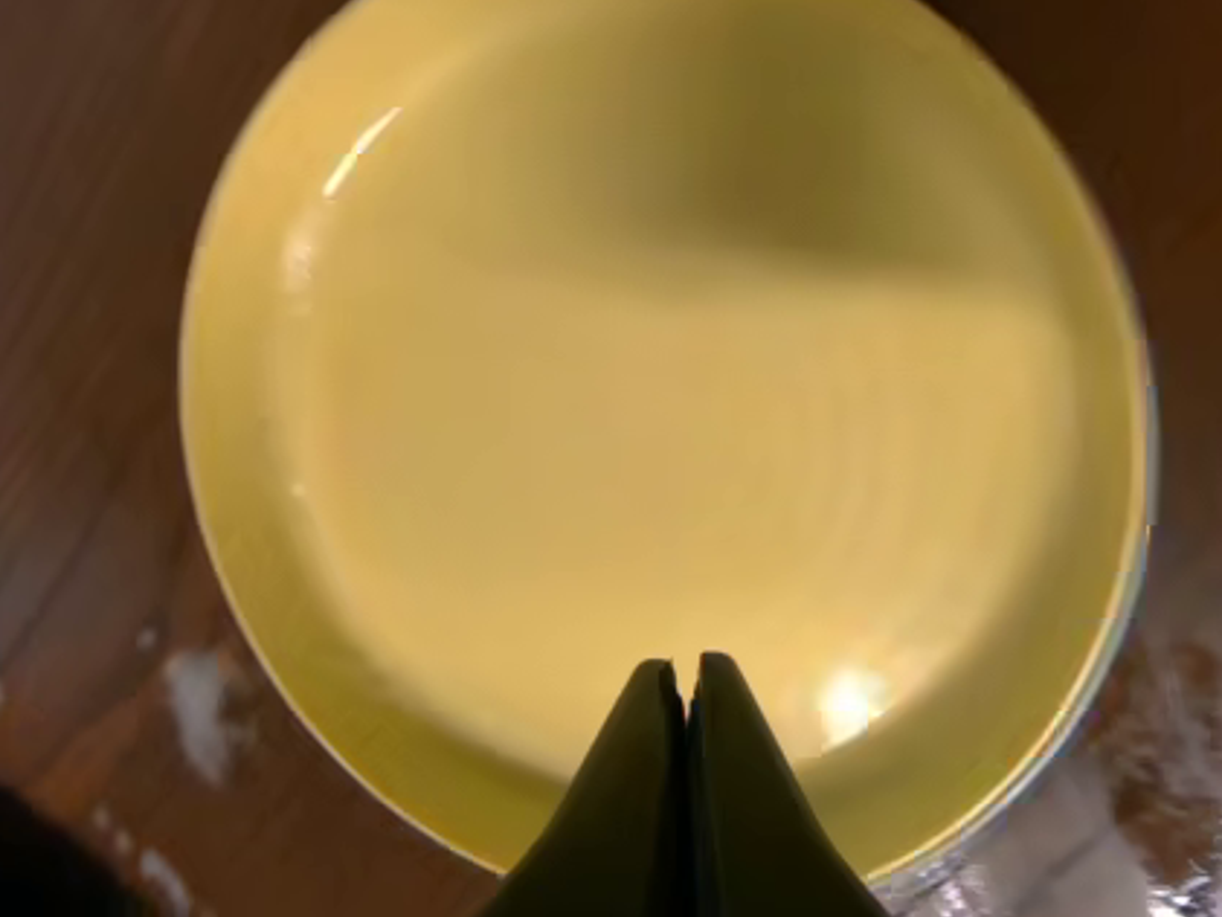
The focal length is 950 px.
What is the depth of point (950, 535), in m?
0.18
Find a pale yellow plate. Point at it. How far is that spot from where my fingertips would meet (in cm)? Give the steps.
Where the fingertips would meet: pixel (671, 739), depth ≈ 9.5 cm
Pale yellow plate: pixel (666, 369), depth ≈ 19.4 cm
Ahead = object depth - fingertip depth = 19.4 - 9.5 = 9.9 cm
Right of the fingertips ≈ -0.1 cm
Down from the fingertips ≈ -4.0 cm
Distance = sqrt(ahead^2 + right^2 + down^2) = sqrt(9.9^2 + (-0.1)^2 + (-4.0)^2) = 10.7 cm
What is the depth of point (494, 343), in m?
0.20
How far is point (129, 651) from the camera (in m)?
0.26
